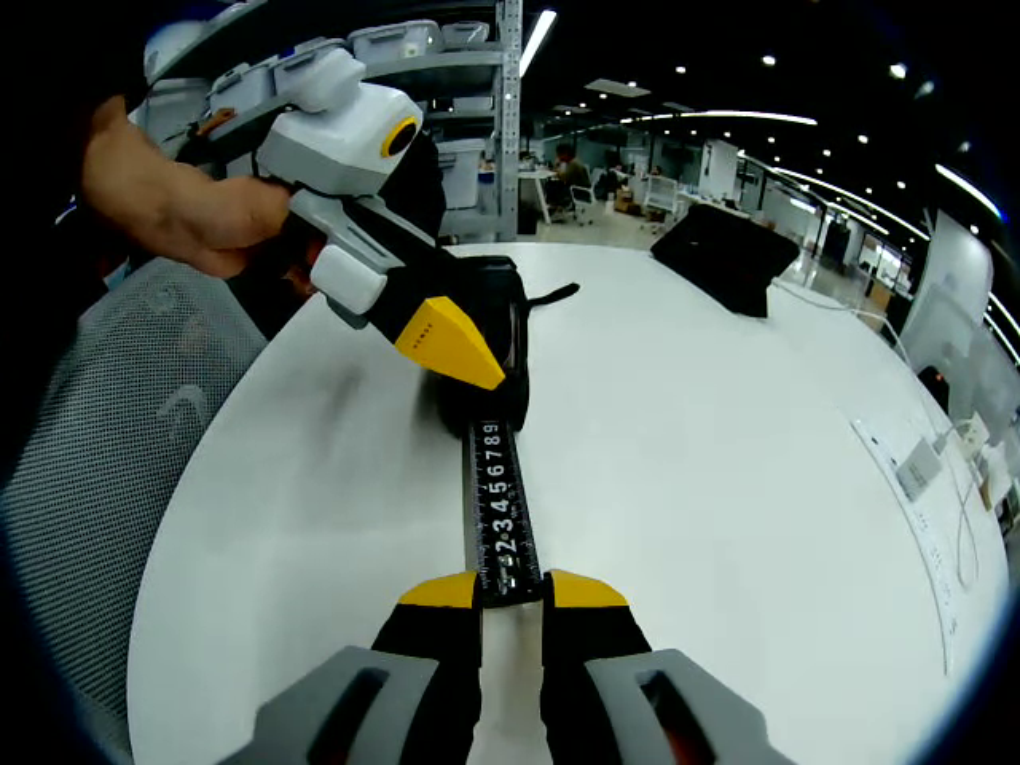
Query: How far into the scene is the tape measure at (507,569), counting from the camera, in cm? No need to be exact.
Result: I'd say 11cm.
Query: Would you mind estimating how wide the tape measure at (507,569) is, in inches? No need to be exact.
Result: Roughly 1in.
